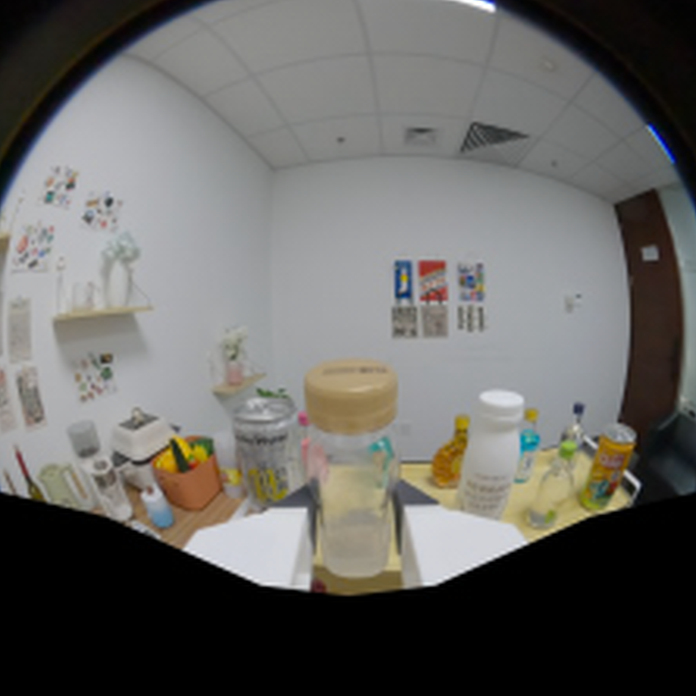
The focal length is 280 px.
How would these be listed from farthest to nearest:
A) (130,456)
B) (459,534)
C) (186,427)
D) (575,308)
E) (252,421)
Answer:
1. (575,308)
2. (186,427)
3. (130,456)
4. (252,421)
5. (459,534)

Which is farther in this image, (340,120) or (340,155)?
(340,155)

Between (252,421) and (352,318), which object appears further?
(352,318)

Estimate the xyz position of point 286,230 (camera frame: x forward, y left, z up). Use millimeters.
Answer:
(2016, 488, 942)

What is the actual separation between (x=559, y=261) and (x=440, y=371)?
143.8 centimetres

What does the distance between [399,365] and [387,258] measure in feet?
2.61

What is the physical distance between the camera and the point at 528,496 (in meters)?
0.24

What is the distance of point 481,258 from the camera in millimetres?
1813

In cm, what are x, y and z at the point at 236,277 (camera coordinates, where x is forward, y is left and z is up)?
(158.1, 69.7, 44.3)

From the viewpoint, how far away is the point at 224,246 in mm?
1407

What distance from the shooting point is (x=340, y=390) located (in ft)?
0.27

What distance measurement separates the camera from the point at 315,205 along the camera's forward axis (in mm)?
1958

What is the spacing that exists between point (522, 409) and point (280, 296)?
6.796 feet

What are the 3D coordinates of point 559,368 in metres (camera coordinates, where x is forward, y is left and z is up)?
(1.795, -1.787, -0.169)

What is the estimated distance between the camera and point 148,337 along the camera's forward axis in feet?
2.89

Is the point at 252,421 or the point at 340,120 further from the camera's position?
the point at 340,120

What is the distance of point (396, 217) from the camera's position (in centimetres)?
187.8

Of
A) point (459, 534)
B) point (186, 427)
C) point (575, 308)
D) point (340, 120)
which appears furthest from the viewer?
point (575, 308)

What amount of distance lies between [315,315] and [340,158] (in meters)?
1.34

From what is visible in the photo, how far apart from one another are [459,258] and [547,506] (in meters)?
1.96

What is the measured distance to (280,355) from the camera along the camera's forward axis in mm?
2147

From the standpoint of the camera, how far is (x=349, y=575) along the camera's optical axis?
0.362 feet

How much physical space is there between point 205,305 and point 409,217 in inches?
60.43
